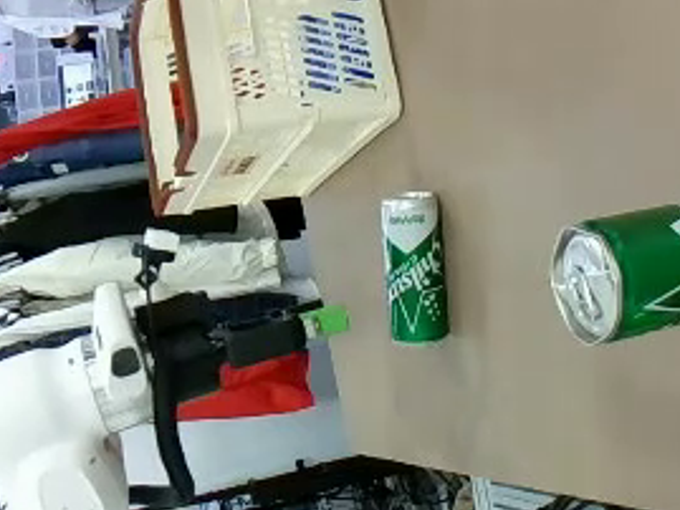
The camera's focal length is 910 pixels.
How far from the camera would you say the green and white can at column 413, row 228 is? about 79.3 centimeters
